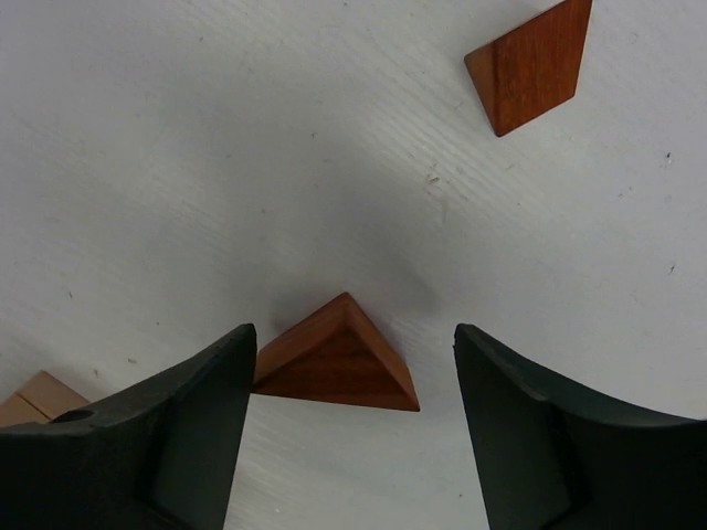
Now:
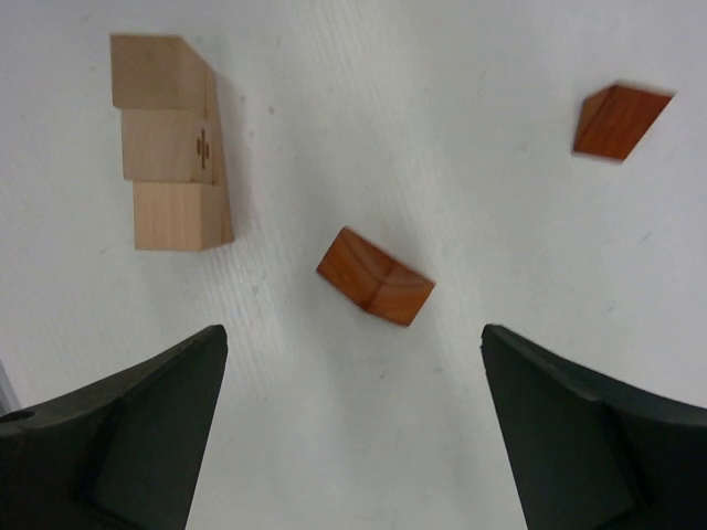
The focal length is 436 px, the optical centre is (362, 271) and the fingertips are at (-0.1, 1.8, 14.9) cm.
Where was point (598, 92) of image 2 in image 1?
[477, 51]
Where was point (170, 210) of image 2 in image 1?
out of view
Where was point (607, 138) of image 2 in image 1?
[531, 93]
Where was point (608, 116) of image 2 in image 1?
[513, 71]
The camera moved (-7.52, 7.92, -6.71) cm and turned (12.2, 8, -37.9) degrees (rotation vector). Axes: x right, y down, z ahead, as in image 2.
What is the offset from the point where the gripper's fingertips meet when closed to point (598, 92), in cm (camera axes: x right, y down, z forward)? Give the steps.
Match in image 1: (477, 51)
Lens distortion: small
Corrected for the turn = (477, 51) rotated by (-12.2, -8, 37.9) degrees = (484, 242)
Shift in y = 242 - 92 = 150 px
Pixels from centre = 242 - 271 = -29 px
Depth = (focal length * move down - pixels from centre * move ahead) / shift = (436 * 7.92 - (-29) * (-6.71)) / 150 = (3453.12 - 194.59) / 150 = 3258.53 / 150 = 21.7 cm
Right of the camera ≈ 11.9 cm
Down from the camera ≈ -9.1 cm
From the fingertips = (right, down, depth) - fingertips = (11.9, -9.1, 21.7) - (-0.1, 1.8, 14.9) = (12.0, -10.9, 6.8) cm
Between the fingers? no
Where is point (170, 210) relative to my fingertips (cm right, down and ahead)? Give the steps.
Match in image 1: out of view, so can't triangulate
Depth by eye ≈ 18.1 cm
Right of the camera = (x - centre x) * depth / focal length = (170 - 362) * 18.1 / 436 = -8.0 cm
Down from the camera = (y - centre y) * depth / focal length = (210 - 271) * 18.1 / 436 = -2.5 cm
From the fingertips = (right, down, depth) - fingertips = (-8.0, -2.5, 18.1) - (-0.1, 1.8, 14.9) = (-7.9, -4.3, 3.2) cm
Between the fingers? no
